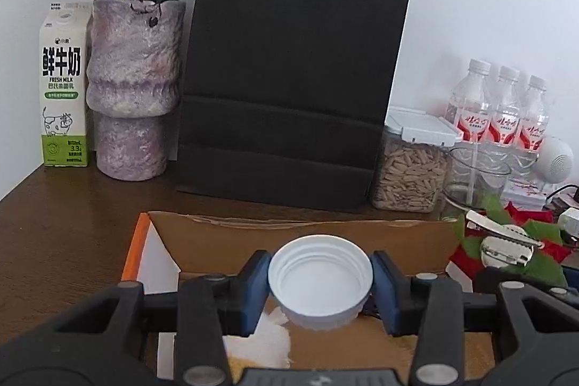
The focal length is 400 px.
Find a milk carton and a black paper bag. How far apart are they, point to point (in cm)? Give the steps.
Milk carton: at (64, 88), depth ≈ 45.4 cm
Black paper bag: at (293, 72), depth ≈ 46.7 cm
Offset in the image plane ≈ 31.7 cm
Depth offset = 46.7 - 45.4 = 1.3 cm
Distance = sqrt(offset in the image plane^2 + depth offset^2) = sqrt(31.7^2 + 1.3^2) = 31.7 cm
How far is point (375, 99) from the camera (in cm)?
47.9
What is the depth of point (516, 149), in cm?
59.7
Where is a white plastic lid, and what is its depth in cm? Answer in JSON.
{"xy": [320, 274], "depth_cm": 13.8}
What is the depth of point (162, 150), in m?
0.522
